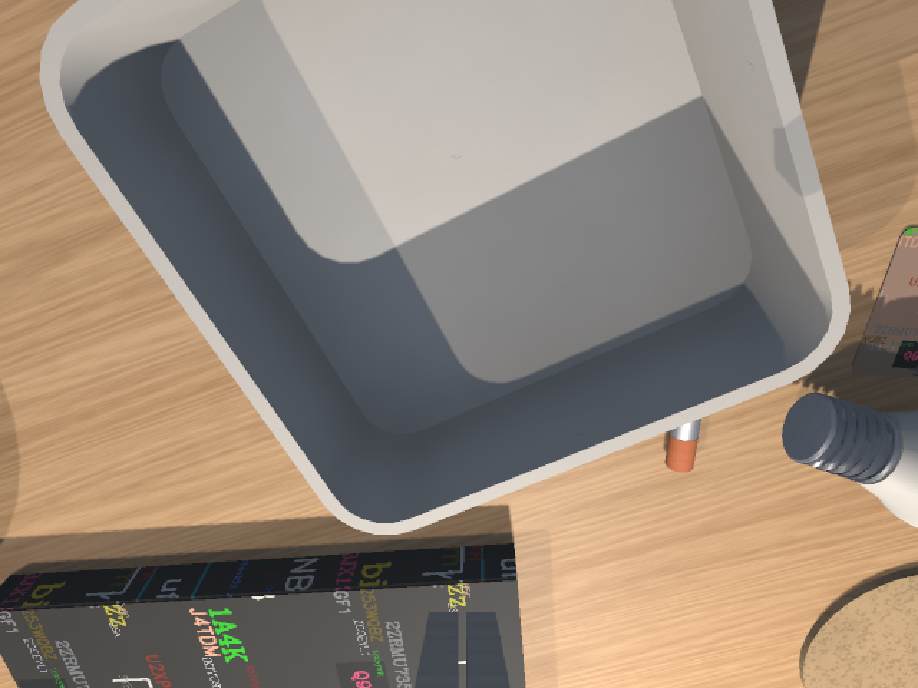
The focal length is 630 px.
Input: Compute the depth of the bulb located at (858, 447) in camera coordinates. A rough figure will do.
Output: About 0.21 meters.
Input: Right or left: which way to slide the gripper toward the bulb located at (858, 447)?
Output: Right.
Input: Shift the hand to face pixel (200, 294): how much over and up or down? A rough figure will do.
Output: Left: 0.07 meters; up: 0.02 meters.
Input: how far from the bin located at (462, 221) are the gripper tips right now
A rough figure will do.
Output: About 0.15 meters.
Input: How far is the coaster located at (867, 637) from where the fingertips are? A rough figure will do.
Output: About 0.28 meters.
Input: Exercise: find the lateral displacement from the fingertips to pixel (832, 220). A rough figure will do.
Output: Right: 0.12 meters.
